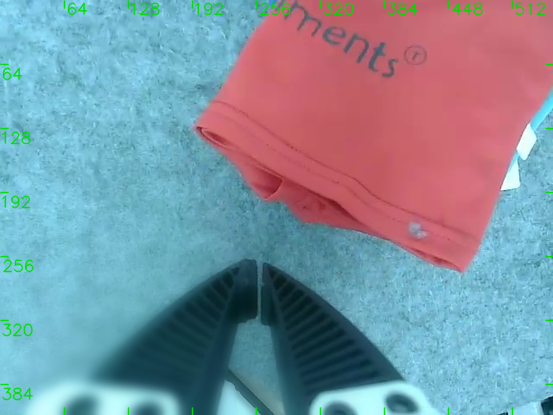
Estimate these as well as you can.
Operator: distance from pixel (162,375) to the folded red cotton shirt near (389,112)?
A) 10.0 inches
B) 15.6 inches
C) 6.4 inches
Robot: C
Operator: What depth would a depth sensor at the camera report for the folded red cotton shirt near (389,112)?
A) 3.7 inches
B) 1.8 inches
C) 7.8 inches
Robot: C
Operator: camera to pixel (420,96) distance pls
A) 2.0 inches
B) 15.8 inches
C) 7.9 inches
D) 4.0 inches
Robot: C
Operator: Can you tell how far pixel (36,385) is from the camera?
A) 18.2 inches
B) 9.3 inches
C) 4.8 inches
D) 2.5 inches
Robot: B
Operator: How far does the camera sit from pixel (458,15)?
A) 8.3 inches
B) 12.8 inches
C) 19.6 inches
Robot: A
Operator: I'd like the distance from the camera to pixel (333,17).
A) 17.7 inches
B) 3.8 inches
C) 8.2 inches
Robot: C
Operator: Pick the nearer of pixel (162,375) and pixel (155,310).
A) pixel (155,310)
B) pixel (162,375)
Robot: B
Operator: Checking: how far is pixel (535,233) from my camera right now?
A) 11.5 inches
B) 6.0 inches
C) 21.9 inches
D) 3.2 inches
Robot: A
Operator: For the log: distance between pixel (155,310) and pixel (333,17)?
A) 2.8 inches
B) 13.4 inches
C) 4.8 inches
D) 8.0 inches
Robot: D
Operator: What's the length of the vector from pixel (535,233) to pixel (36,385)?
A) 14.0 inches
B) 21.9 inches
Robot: A
